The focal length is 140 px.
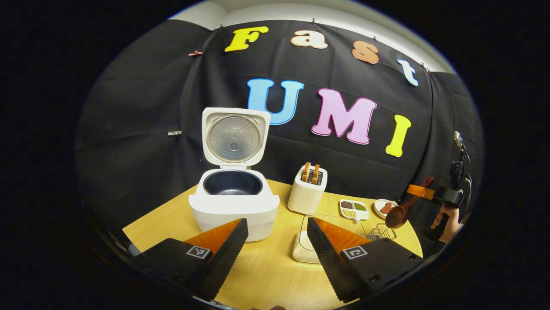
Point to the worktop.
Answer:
[266, 267]

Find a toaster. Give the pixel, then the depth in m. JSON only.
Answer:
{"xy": [307, 190], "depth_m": 0.480}

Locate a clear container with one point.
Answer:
(307,244)

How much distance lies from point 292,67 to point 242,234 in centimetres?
86.3

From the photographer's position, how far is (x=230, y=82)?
742 millimetres

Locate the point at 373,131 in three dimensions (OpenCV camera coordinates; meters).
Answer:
(0.549, -0.171, 0.616)

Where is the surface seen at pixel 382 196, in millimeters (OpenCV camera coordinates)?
(731, 302, 694)

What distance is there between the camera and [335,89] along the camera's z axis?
0.612 m

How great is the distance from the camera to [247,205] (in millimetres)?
292

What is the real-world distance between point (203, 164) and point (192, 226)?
0.660 meters

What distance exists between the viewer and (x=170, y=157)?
0.780 m

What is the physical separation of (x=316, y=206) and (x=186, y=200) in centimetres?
55.6

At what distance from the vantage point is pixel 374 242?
2.54 inches

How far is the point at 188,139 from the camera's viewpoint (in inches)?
33.69

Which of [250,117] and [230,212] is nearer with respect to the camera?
[230,212]

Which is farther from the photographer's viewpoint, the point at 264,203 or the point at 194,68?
the point at 194,68

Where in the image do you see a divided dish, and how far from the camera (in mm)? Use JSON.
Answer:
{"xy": [354, 208], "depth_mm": 550}

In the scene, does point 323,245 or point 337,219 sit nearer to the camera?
point 323,245

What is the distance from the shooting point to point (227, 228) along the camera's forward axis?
0.116 meters

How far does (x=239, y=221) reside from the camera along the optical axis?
0.135m

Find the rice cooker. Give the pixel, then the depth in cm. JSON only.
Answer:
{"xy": [234, 202], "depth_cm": 29.1}

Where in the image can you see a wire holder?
(380,232)

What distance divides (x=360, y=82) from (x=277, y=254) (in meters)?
0.946
